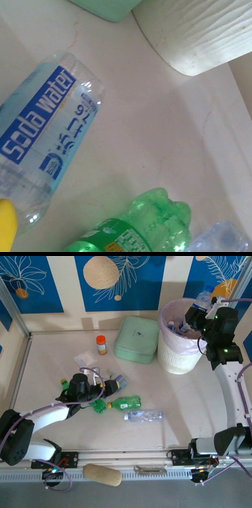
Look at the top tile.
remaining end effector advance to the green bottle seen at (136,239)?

0.051 m

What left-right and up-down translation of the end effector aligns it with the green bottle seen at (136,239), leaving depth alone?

left 0.002 m, down 0.080 m

